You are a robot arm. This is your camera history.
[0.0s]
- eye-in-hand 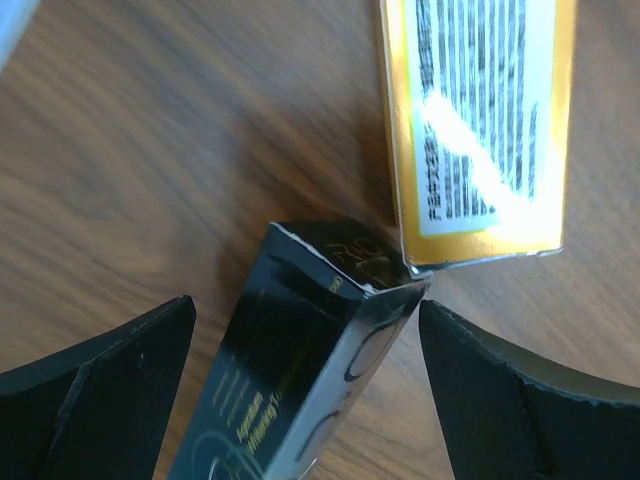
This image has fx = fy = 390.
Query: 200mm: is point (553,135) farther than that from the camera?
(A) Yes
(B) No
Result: (B)
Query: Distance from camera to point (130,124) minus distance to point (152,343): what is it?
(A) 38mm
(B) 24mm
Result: (A)
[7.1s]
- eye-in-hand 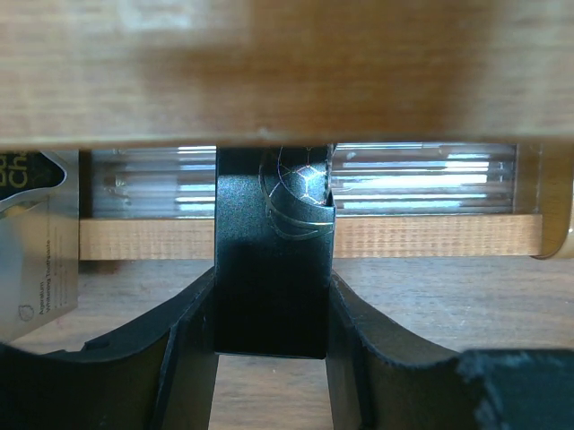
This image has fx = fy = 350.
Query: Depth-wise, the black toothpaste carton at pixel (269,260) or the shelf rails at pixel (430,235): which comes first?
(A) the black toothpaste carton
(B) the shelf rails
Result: (A)
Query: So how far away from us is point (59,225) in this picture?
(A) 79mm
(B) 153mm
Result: (B)
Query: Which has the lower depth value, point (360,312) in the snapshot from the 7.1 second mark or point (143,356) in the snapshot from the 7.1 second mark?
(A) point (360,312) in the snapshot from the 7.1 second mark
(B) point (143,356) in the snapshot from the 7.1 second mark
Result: (B)
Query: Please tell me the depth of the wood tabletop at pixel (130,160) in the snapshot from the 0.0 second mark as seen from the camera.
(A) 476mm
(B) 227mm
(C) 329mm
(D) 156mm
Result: (D)
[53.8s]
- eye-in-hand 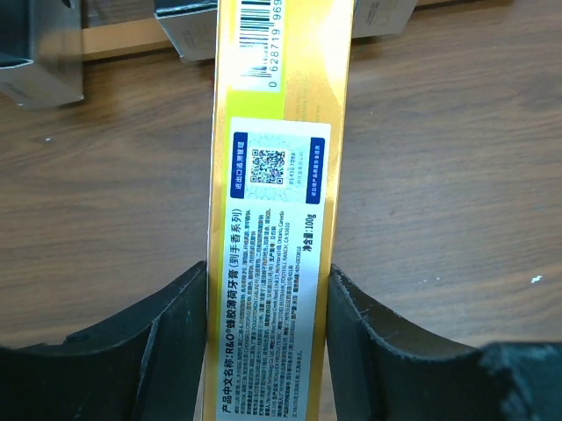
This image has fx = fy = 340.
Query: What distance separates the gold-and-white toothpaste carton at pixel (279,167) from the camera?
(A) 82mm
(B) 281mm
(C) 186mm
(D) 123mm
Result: (D)
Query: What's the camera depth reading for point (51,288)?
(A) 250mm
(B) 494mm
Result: (A)
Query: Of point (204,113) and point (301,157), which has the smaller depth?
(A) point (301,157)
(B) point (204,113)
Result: (A)
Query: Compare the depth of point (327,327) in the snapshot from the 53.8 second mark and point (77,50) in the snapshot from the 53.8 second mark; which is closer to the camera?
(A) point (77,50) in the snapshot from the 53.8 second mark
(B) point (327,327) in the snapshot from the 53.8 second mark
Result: (B)
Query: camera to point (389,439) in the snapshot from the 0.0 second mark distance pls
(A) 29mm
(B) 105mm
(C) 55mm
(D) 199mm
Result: (D)
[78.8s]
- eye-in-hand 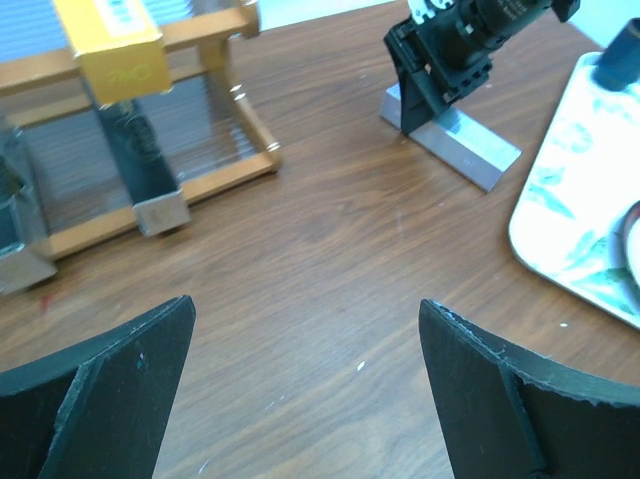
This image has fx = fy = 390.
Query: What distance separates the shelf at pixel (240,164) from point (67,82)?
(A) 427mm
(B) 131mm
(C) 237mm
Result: (C)
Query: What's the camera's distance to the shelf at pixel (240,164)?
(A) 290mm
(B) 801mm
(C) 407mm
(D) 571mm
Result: (C)
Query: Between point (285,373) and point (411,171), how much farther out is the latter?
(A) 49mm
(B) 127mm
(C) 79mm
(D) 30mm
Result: (B)
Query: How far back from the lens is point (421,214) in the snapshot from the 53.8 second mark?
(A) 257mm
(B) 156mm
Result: (A)
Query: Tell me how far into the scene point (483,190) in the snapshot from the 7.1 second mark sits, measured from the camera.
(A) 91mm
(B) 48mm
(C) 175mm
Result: (C)
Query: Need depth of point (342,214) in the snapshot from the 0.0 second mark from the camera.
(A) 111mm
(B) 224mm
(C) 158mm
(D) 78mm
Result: (C)
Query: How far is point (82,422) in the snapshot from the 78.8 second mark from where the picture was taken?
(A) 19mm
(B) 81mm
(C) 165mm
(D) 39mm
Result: (B)
